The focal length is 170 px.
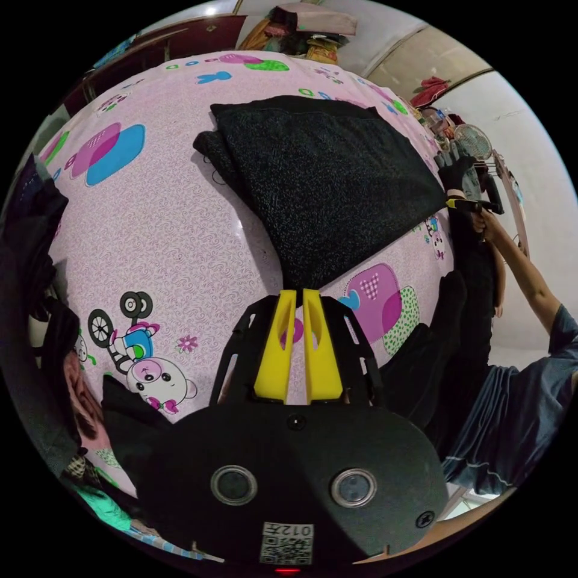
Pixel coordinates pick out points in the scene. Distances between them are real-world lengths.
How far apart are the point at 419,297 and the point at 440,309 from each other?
0.11 m

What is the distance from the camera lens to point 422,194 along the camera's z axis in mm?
329

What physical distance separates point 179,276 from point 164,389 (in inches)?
6.30

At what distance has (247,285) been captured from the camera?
213 millimetres

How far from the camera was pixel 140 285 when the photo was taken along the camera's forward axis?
0.17 metres

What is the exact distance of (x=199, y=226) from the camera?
0.19 meters

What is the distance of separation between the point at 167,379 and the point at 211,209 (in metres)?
0.24

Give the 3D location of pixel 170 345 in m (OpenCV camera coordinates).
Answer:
(-0.157, 0.068, 0.180)

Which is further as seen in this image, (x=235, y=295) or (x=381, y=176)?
(x=381, y=176)

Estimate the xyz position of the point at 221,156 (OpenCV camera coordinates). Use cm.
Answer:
(-9.4, -18.4, 17.0)

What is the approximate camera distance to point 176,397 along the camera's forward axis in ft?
0.58

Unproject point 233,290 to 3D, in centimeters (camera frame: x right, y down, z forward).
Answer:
(-7.4, -0.4, 20.8)

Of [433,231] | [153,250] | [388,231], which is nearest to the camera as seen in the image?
[153,250]

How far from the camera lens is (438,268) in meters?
0.38

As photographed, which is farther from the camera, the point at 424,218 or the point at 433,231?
the point at 433,231

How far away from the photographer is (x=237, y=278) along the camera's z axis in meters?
0.21

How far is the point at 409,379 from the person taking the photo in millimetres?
255

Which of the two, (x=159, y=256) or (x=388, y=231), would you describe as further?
(x=388, y=231)

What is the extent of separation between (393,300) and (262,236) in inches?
10.82

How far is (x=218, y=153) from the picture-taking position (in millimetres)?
167

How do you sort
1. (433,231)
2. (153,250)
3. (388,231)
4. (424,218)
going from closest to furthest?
(153,250) < (388,231) < (424,218) < (433,231)

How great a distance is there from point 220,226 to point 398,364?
1.325ft

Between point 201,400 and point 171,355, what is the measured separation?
77 millimetres
